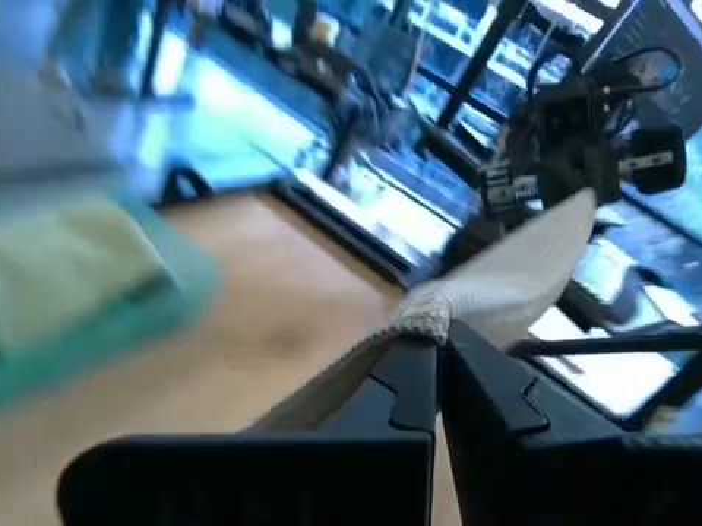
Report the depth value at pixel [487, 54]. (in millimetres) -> About 1196 millimetres.
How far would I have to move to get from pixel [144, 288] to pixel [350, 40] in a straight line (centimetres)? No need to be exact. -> It's about 230 centimetres.
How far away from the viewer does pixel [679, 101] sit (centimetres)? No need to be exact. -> About 109 centimetres from the camera.
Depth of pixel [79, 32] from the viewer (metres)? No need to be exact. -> About 2.78 metres from the camera.
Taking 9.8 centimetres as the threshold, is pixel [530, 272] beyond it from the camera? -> yes
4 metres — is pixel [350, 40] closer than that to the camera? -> yes
